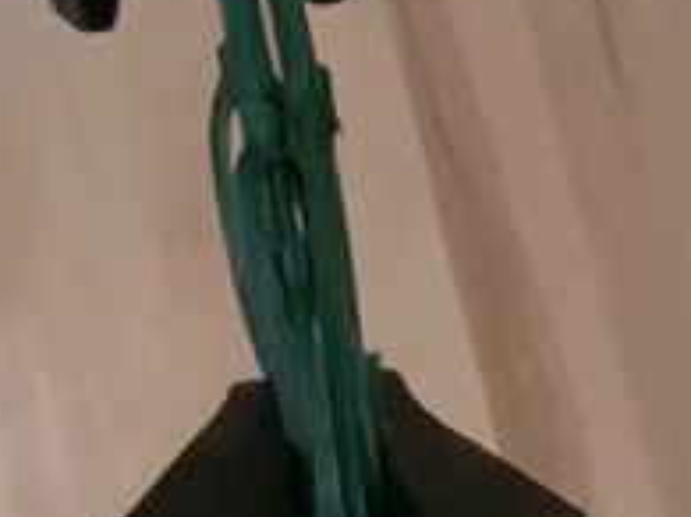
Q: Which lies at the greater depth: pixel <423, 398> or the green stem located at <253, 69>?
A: Pixel <423, 398>
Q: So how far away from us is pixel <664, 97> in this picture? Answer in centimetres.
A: About 41.1 cm
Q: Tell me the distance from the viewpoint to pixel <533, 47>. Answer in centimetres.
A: About 41.1 cm
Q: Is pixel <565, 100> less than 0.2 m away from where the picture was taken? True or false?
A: False
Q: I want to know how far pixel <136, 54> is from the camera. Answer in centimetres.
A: About 40.3 cm
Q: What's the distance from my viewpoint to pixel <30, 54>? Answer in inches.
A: About 15.8 in
